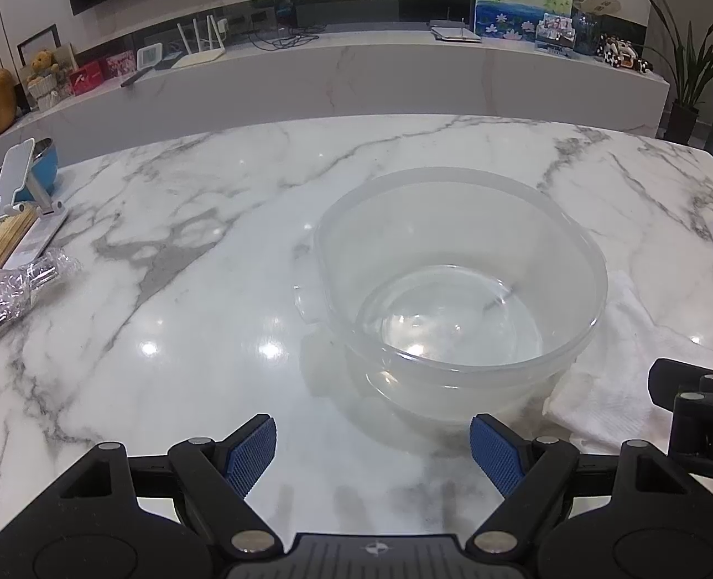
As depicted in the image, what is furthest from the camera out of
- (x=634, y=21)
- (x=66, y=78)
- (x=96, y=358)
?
(x=66, y=78)

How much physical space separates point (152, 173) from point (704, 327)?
2.107 ft

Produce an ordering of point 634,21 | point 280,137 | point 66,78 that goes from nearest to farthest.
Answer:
1. point 280,137
2. point 634,21
3. point 66,78

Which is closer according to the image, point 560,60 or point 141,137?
point 560,60

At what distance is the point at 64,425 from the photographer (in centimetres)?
24.3

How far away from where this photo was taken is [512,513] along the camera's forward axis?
0.07 m

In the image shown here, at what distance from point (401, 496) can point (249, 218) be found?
29.1 cm

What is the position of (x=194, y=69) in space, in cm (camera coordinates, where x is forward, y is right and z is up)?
(133.0, -61.8, 84.8)

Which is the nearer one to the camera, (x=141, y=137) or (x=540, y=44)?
(x=540, y=44)

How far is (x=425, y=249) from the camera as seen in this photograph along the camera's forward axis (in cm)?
31.5

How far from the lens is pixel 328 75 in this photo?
1.37 meters

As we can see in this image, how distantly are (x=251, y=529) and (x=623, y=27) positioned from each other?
201.1 cm

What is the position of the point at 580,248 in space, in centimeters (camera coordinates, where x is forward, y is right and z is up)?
(22.6, 13.7, 2.8)

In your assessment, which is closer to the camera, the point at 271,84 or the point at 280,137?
the point at 280,137

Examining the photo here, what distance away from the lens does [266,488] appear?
0.698ft

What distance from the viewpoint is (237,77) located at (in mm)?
1367

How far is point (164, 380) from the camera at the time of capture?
0.27 m

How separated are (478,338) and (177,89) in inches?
62.88

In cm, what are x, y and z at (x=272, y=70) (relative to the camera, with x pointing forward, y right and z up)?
(135.1, -31.4, 81.1)

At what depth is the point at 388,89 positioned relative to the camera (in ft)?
4.59

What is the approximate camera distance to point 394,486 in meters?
0.21

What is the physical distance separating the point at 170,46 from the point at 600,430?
1.96 meters

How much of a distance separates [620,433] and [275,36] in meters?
1.79
